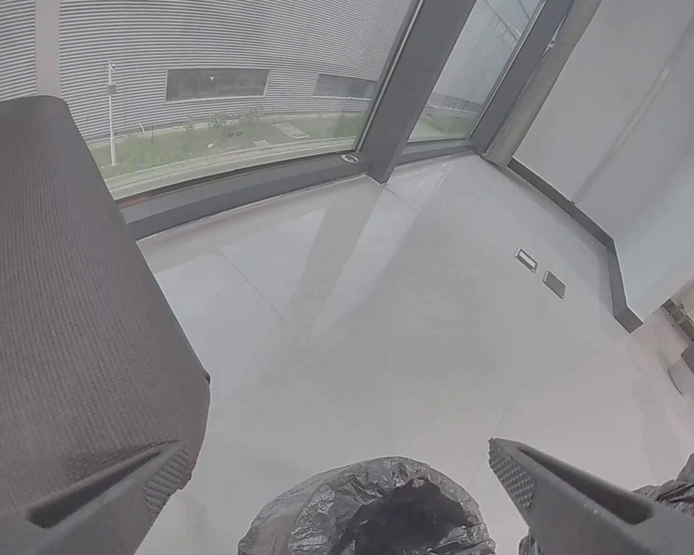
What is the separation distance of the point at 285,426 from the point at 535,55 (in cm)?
255.2

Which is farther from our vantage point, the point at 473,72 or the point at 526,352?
the point at 473,72

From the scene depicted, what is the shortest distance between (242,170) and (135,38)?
0.47m

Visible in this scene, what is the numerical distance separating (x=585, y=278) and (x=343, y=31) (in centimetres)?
162.1

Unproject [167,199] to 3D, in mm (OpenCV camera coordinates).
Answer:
(-434, -194, 704)

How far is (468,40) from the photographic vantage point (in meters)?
1.31

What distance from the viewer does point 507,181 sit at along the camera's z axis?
6.867 feet

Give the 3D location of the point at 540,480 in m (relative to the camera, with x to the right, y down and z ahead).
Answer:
(0.048, 0.048, 0.062)

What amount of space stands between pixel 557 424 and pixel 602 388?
14.42 inches

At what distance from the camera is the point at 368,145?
1223mm

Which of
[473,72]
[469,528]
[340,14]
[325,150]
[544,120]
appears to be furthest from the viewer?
[544,120]

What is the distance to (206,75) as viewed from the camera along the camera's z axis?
0.60m

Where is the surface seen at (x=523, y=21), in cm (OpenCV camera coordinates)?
(114.1, -164.0, 158.5)

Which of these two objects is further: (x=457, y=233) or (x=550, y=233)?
(x=550, y=233)

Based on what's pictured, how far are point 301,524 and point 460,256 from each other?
3.372ft

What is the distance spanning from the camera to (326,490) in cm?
26.9

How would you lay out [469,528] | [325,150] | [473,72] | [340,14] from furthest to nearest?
[473,72]
[325,150]
[340,14]
[469,528]

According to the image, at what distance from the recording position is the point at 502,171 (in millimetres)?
2244

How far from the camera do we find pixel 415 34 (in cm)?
92.9

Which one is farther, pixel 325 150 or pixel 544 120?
pixel 544 120

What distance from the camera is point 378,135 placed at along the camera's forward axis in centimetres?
118.9

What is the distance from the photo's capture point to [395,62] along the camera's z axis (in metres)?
1.01

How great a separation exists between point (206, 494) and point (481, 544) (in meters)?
0.37
